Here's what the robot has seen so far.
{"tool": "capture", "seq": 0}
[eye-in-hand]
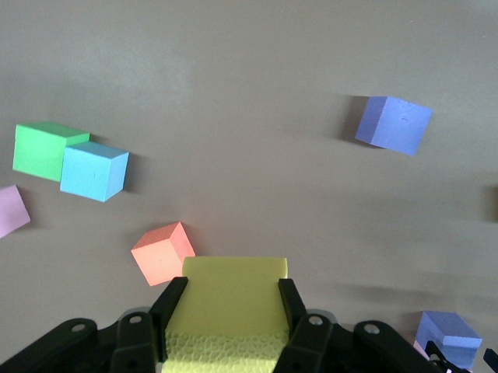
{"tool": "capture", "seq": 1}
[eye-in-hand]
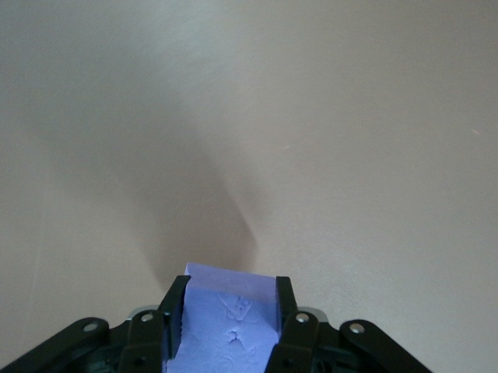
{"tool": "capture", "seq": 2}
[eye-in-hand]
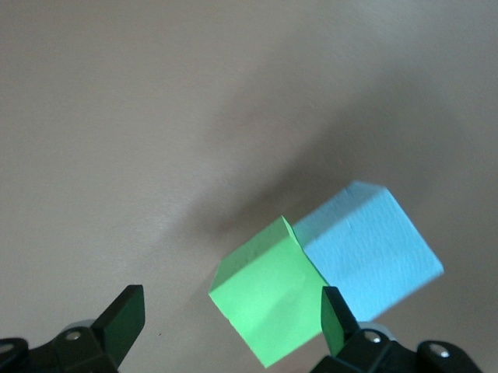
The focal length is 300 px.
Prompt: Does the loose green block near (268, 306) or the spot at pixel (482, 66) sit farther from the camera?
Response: spot at pixel (482, 66)

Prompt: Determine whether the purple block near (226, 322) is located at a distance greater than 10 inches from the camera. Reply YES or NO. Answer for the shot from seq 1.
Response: NO.

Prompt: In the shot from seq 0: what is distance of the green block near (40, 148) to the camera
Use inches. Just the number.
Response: 14.8

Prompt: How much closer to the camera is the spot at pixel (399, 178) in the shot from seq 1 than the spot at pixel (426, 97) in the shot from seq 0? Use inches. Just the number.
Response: 7.2

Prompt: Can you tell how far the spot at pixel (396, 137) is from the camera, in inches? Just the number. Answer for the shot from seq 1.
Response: 9.3

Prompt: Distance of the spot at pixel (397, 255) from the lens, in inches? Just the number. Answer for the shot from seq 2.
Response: 6.8

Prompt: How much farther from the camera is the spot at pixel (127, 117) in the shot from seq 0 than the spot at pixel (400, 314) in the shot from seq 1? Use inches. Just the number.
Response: 7.2

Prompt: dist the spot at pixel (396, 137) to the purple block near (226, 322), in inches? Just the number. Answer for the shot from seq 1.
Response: 7.5

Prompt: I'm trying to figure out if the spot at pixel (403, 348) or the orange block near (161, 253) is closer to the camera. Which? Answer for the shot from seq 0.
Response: spot at pixel (403, 348)

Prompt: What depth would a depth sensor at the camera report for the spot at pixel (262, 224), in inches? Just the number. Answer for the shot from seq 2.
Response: 9.3

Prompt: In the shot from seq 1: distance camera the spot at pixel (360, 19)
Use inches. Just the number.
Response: 9.2

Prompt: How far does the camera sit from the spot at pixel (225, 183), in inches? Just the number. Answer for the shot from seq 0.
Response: 17.8

